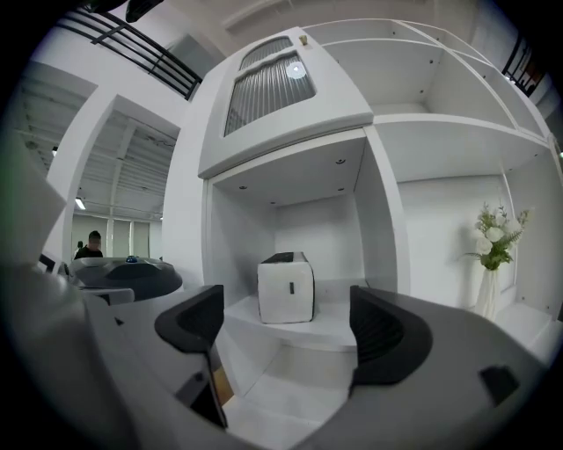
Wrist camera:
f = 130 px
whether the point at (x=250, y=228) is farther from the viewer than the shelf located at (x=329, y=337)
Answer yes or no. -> Yes.
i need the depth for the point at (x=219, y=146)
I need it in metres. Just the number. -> 0.203
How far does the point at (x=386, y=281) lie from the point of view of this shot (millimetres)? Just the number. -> 137
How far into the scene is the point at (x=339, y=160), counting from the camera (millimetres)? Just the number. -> 181
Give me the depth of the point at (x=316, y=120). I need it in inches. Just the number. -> 5.4
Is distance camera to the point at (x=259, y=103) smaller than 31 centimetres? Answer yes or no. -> Yes.
